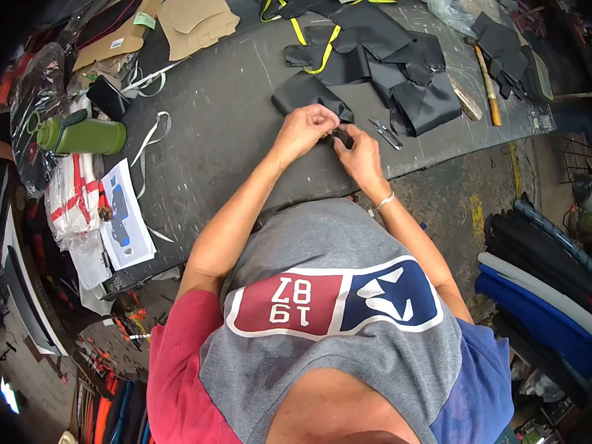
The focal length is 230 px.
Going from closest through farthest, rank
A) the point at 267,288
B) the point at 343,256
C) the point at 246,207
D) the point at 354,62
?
1. the point at 267,288
2. the point at 343,256
3. the point at 246,207
4. the point at 354,62

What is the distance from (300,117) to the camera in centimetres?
35.8

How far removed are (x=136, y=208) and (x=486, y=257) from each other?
228.5 centimetres

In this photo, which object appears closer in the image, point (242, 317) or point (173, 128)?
point (242, 317)

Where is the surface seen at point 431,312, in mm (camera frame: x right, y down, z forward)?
(140, 95, 194)

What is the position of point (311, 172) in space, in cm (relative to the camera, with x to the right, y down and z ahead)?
(3.4, -11.1, 49.9)

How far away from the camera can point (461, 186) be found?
1380mm

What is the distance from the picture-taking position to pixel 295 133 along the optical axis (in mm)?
351

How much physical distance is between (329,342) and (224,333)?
103 millimetres

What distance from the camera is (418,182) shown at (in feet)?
4.50

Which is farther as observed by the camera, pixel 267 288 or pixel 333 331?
pixel 267 288

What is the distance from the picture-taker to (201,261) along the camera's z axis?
332 mm

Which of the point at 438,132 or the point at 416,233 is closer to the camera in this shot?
the point at 416,233

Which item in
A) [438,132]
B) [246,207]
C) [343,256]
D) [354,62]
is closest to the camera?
[343,256]

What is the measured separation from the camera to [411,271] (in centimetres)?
25.1

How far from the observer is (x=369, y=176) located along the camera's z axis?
0.39 meters

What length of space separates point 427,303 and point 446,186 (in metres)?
1.52

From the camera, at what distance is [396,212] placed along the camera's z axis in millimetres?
375

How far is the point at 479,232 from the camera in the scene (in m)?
1.47

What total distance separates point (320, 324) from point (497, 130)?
765 millimetres

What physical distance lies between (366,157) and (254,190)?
205 mm

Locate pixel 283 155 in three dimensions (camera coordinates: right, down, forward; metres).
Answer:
(-0.021, -0.107, 0.355)

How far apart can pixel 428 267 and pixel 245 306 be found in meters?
0.30
